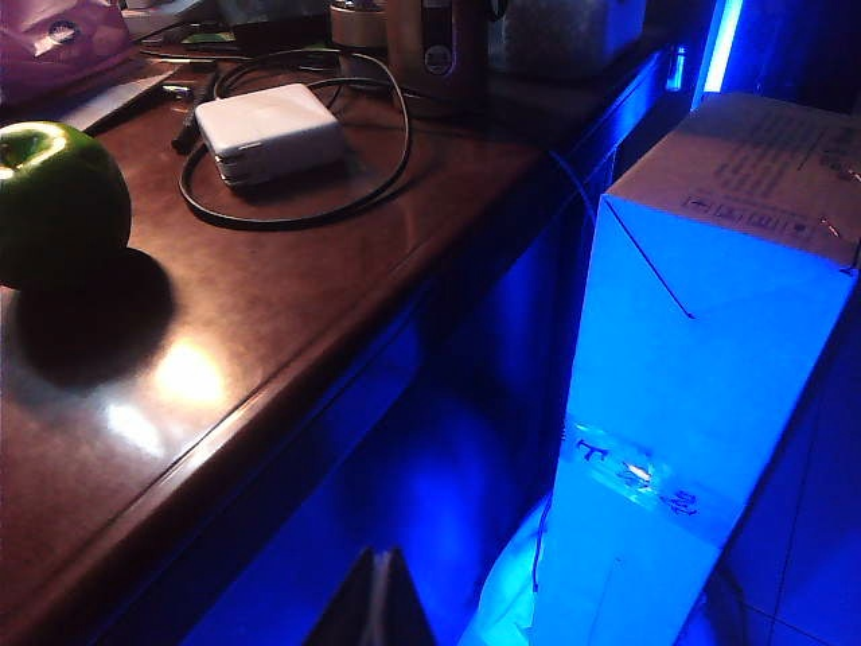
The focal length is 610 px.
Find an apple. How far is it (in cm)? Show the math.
Pixel: (61, 205)
Endpoints: (65, 125), (65, 276)
Apparent size = 276 - 125 = 151 px
Real size ≈ 7.2 cm
Distance from the camera = focal length * real size / apparent size = 610 * 7.2 / 151 = 29.1 cm
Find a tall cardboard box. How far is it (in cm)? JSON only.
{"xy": [713, 390], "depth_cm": 32.4}
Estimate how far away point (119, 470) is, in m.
0.225
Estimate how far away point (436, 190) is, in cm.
37.5
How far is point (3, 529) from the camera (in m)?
0.207
